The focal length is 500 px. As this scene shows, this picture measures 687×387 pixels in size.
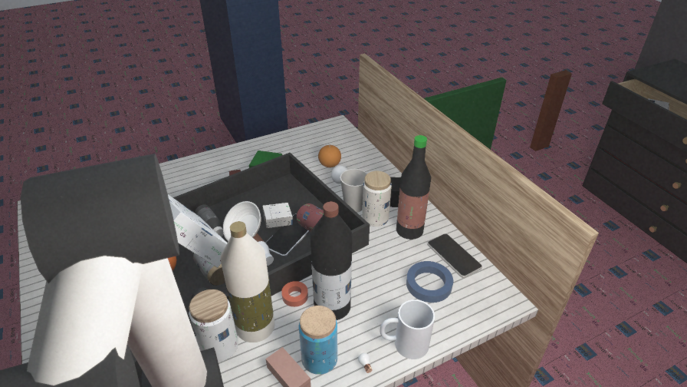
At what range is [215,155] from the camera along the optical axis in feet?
5.47

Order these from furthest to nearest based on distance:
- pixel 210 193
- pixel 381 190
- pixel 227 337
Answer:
pixel 210 193, pixel 381 190, pixel 227 337

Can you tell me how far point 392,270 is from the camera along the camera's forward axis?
1.28 meters

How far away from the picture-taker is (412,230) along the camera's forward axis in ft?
4.41

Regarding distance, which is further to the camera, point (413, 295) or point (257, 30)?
point (257, 30)

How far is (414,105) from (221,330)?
0.89 meters

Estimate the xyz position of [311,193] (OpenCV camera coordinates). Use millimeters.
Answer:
(-96, -1, 1509)

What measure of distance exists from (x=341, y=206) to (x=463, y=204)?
0.36 metres

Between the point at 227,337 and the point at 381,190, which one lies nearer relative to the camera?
the point at 227,337

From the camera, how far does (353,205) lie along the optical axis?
1425mm

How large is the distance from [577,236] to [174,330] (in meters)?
0.87

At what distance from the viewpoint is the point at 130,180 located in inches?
18.87

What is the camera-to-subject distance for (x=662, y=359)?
1785 millimetres

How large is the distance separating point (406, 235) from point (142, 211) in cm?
96.0

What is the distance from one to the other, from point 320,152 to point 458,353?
2.458ft

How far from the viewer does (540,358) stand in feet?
4.50

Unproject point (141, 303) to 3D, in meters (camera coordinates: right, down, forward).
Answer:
(-0.229, 0.125, 0.569)

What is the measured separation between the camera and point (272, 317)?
1116 mm

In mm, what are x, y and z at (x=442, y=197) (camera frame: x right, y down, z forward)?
(307, 13, 1553)

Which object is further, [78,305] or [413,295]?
[413,295]

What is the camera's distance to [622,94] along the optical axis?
207.4 centimetres

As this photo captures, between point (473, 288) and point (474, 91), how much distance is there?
4.241ft

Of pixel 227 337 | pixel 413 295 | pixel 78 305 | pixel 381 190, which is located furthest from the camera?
pixel 381 190
